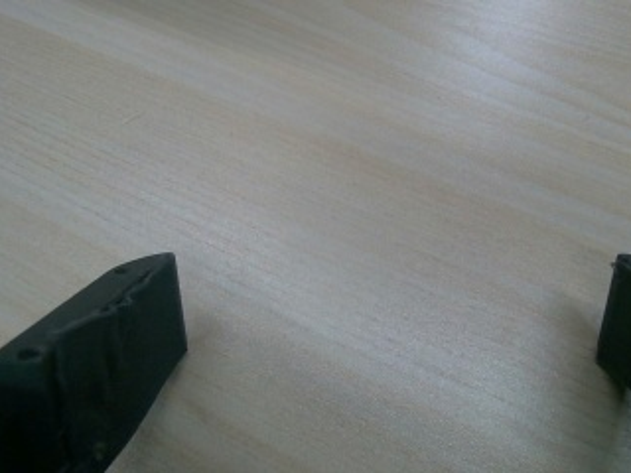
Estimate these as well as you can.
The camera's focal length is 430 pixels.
[request] What's farther from the viewpoint: the surface at (620, 454) or the pale wooden table at (405, 148)?
[reply] the pale wooden table at (405, 148)
[request] What's farther from the viewpoint: the surface at (618, 81) or the surface at (379, 432)?
[reply] the surface at (618, 81)
[request] What's farther from the viewpoint: the surface at (14, 56) or the surface at (308, 184)?
[reply] the surface at (14, 56)
[request] Depth estimate for the surface at (259, 107), please.
[reply] 13.5 centimeters
[request] Estimate how far the surface at (620, 454) lies from the pale wooden table at (405, 148) in the physical scene.
[reply] 9.1 centimeters
[request] Please tell me the depth of the surface at (109, 188) as seen from the camera.
[reply] 12.6 centimeters
